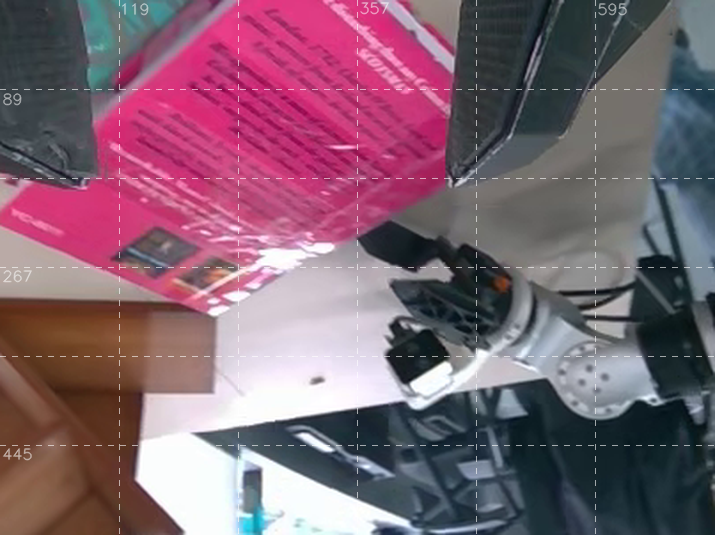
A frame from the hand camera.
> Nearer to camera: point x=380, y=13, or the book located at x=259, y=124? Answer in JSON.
{"result": "point x=380, y=13"}
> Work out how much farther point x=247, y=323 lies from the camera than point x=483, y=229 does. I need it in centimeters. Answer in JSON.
{"result_cm": 8.6}
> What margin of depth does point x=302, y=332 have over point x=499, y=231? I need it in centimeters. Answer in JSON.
{"result_cm": 10.6}
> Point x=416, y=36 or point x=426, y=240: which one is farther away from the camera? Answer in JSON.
{"result": "point x=426, y=240"}
